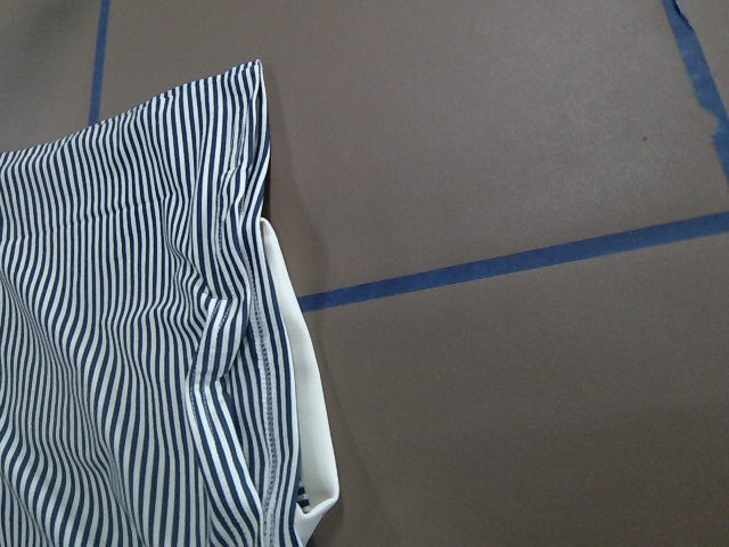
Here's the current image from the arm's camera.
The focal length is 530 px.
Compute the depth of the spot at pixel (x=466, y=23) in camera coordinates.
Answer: 326 mm
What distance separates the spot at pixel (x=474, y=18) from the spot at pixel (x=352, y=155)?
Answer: 113 mm
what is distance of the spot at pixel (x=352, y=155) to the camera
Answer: 325 mm
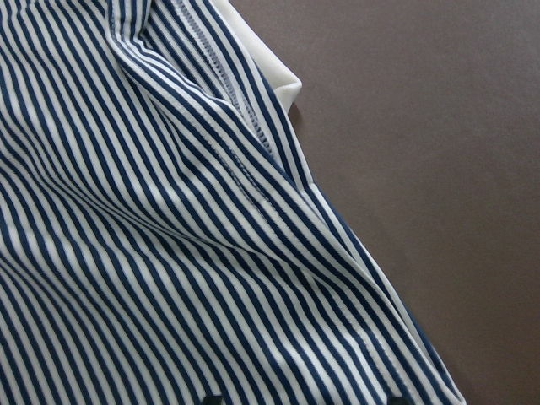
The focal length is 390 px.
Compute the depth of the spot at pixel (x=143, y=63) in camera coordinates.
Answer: 192 mm
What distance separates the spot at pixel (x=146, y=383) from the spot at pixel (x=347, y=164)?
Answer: 139 mm
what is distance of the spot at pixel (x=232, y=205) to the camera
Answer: 179 mm
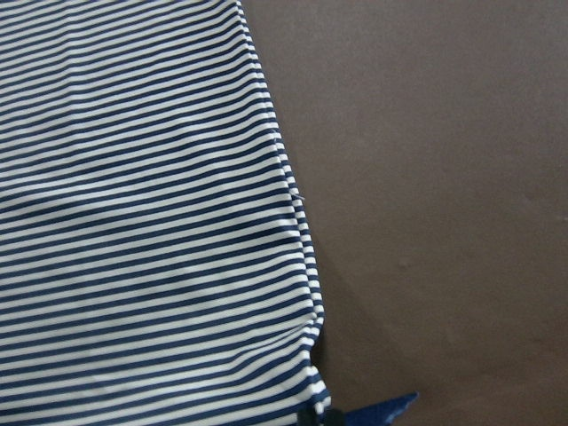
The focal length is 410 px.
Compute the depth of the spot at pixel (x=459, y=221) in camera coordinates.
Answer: 193 mm
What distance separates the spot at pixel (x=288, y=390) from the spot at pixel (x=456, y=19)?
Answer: 205 mm
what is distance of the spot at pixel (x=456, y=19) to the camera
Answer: 218 mm
